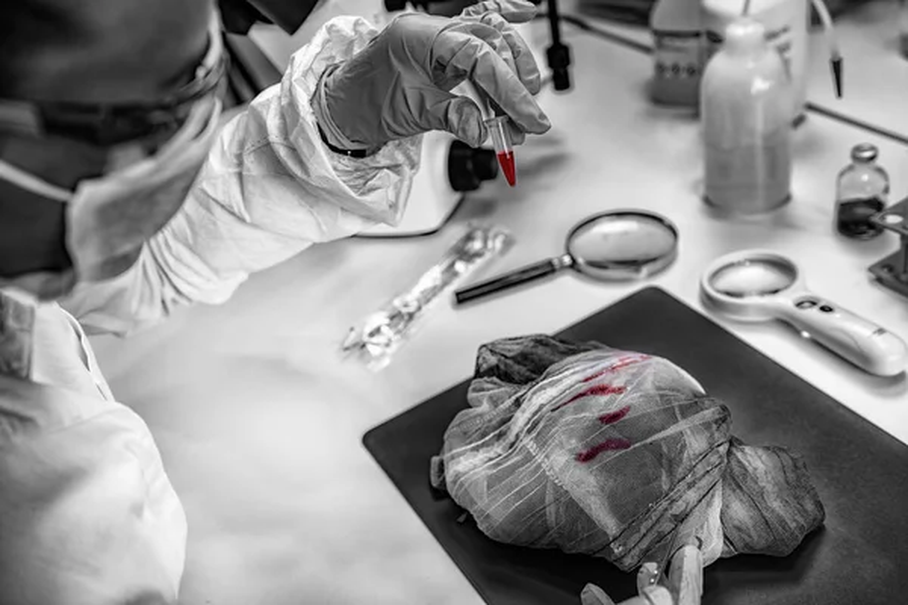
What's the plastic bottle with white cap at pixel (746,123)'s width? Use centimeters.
About 7.3 cm across.
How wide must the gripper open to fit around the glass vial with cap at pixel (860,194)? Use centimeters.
About 4.2 cm, judging by the image.
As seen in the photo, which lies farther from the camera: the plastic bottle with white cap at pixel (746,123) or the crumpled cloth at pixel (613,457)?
The plastic bottle with white cap is the farther one.
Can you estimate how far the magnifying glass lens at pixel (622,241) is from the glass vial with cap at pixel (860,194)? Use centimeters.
I'd say 19.8 cm.
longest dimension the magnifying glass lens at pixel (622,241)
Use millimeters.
91 mm, roughly.
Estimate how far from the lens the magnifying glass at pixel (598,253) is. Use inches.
Its depth is about 51.2 in.
